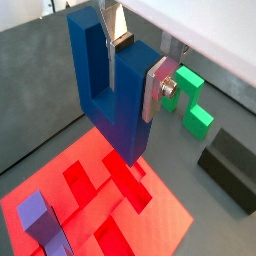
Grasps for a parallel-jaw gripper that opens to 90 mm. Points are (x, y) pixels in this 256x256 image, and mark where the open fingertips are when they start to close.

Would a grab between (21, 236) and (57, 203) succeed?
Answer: Yes

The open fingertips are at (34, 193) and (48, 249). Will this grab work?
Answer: Yes

